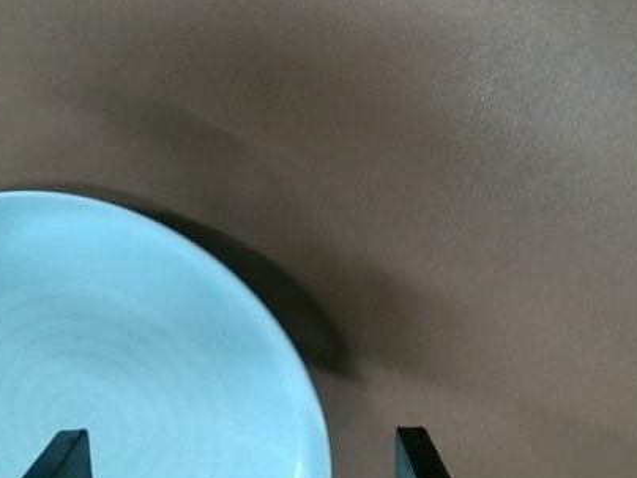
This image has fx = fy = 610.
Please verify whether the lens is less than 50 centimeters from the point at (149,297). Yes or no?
yes
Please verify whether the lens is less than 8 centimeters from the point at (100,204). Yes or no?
no
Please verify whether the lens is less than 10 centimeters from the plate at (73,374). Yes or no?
no
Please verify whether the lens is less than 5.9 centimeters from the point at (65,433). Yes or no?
no
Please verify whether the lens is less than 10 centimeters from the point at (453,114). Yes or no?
no
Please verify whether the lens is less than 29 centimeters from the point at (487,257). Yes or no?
yes
